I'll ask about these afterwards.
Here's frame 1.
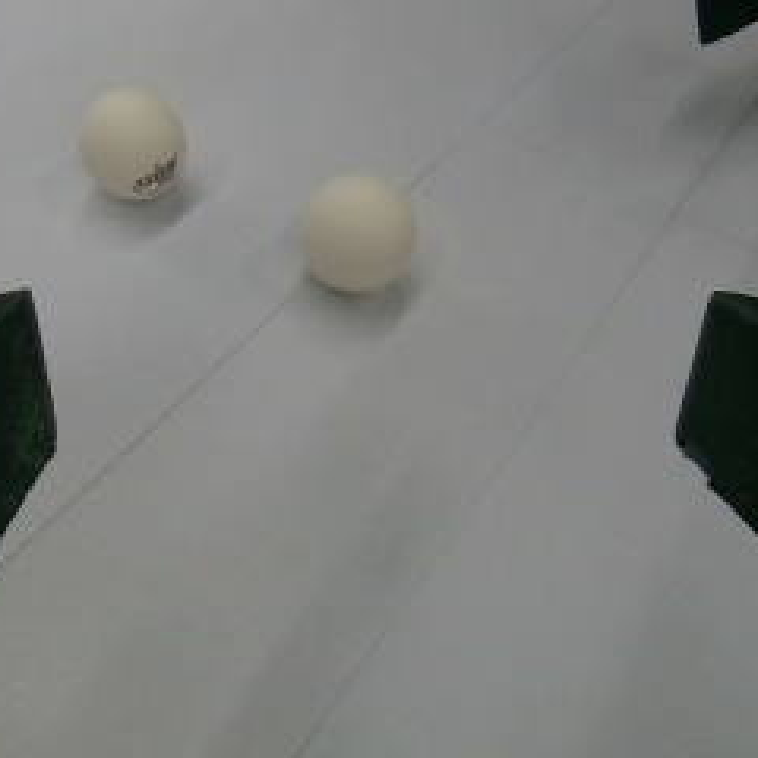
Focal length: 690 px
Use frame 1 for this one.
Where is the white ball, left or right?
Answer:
Left
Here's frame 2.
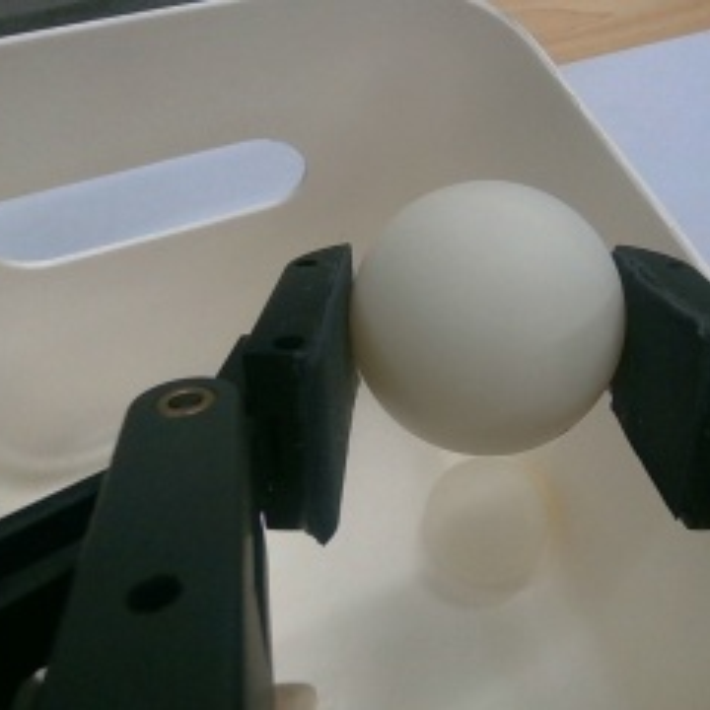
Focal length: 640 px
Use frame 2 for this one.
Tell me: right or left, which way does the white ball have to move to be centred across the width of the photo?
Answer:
Left
